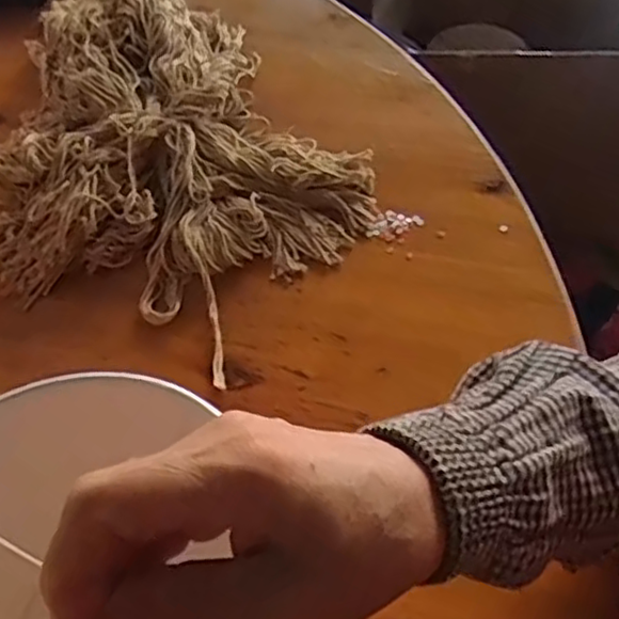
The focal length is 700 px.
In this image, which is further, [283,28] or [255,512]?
[283,28]

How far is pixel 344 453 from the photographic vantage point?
215 mm

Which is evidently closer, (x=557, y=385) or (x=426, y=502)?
(x=426, y=502)

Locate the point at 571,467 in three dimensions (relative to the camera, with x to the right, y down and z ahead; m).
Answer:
(0.097, 0.059, 0.258)

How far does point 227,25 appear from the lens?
653mm

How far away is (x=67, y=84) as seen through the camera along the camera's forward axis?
0.559 m

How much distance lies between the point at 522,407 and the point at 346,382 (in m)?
0.188

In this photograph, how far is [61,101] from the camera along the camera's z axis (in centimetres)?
56.6

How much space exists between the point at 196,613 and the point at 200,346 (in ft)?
0.883

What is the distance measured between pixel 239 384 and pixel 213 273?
0.084 meters

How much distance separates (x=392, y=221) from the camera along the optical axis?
0.510 m

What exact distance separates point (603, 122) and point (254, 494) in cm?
74.4

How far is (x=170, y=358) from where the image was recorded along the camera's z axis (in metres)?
0.457

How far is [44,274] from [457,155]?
32.1 cm

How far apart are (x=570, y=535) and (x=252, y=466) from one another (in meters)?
0.145

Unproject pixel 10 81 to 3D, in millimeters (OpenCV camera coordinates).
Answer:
(-272, -207, 636)

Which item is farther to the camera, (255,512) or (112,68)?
(112,68)

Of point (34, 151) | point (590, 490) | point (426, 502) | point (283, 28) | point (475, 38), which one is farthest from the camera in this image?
point (475, 38)

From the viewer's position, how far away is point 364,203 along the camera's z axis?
51.9 cm

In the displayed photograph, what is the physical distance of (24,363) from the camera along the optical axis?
46.5 cm

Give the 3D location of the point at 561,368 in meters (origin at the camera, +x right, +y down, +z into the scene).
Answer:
(0.107, 0.025, 0.292)

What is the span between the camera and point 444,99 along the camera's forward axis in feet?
1.926

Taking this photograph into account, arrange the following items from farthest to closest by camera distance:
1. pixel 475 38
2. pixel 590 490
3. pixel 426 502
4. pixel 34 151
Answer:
pixel 475 38, pixel 34 151, pixel 590 490, pixel 426 502
